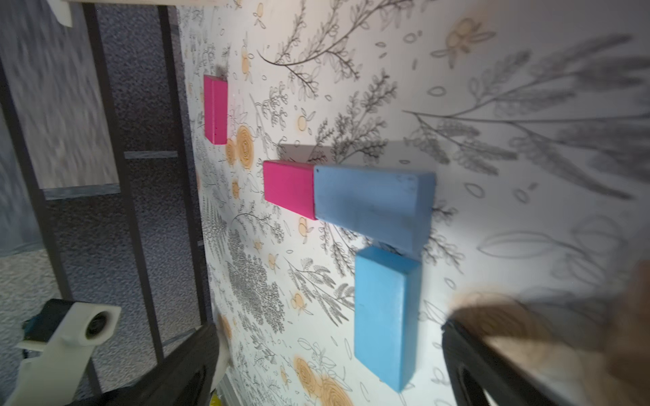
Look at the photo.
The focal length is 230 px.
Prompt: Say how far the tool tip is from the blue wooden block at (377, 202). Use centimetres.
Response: 5.6

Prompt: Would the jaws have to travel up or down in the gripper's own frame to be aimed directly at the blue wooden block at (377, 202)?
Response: up

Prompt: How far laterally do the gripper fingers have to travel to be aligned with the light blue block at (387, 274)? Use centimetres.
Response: 2.6 to the right

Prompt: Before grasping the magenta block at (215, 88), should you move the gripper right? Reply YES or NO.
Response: NO

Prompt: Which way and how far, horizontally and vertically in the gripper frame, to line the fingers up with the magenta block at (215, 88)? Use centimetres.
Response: 11.5 to the left, 8.4 up

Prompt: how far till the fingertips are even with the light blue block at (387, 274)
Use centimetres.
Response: 1.6

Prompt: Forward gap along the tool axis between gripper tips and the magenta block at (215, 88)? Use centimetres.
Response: 18.7

